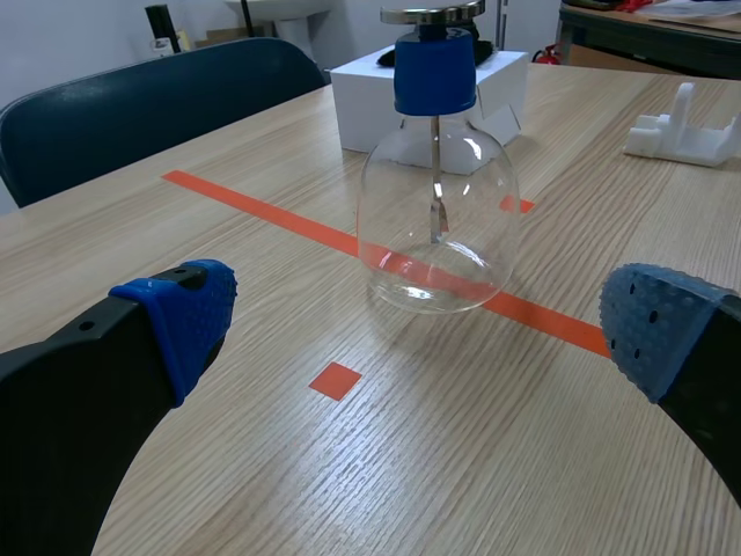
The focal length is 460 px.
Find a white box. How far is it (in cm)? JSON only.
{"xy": [361, 83], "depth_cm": 41.9}
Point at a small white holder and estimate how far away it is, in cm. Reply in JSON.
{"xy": [662, 136], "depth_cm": 39.6}
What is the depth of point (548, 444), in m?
0.20
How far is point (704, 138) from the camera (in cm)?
38.4
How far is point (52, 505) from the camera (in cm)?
6.2
